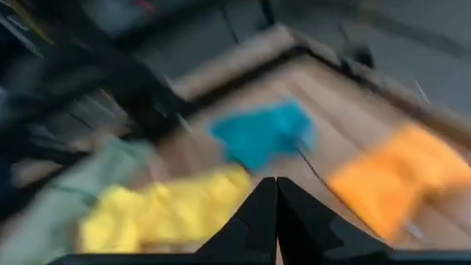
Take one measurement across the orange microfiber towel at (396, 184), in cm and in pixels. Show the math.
Actual span ≈ 13.2 cm
Edges: (356, 211), (451, 149)
Apparent span = √((451 − 356)² + (211 − 149)²) = 113 px
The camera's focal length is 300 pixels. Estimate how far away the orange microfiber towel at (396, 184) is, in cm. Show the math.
Depth = focal length × actual span ÷ apparent span = 300 × 13.2 ÷ 113 = 35.0 cm
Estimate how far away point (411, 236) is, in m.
0.34
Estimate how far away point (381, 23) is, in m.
2.31
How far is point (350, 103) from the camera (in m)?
0.52
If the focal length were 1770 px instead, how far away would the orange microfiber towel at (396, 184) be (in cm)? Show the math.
Depth = focal length × actual span ÷ apparent span = 1770 × 13.2 ÷ 113 = 206.8 cm
